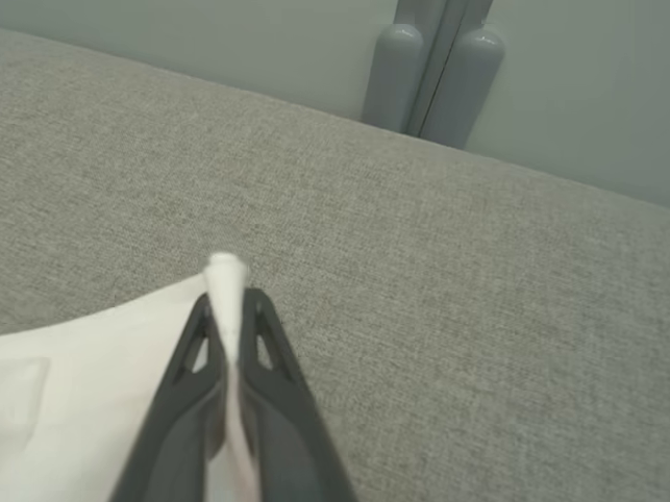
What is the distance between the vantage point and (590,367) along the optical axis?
0.472 ft

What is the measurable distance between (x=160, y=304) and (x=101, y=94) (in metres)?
0.102

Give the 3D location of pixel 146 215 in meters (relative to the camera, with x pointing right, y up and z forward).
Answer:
(-0.057, 0.011, 0.150)

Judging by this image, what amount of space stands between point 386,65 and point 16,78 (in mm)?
312

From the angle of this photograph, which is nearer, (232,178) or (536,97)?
(232,178)

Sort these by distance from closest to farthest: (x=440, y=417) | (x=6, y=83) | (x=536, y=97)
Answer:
(x=440, y=417)
(x=6, y=83)
(x=536, y=97)

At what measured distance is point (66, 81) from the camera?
0.602 ft

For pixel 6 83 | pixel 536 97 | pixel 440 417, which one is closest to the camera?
pixel 440 417

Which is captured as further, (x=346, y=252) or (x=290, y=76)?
(x=290, y=76)

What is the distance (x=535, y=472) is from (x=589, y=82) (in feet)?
1.233

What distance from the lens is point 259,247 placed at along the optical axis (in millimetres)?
150

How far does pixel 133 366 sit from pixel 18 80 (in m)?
0.135

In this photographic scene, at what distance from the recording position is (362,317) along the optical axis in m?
0.141

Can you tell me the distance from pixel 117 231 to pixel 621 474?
14.1cm

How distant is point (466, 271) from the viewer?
0.155m

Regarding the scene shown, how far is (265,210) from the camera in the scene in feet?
0.522

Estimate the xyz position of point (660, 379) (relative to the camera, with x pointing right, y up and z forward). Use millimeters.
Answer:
(79, -32, 145)

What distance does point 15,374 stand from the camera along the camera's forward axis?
11.2cm

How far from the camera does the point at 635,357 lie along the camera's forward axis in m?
0.148

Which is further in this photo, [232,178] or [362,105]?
[362,105]

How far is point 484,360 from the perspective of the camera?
13.9cm

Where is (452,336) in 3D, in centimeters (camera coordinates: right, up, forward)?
(3.0, -2.2, 14.1)

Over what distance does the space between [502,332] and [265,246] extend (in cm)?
6.7
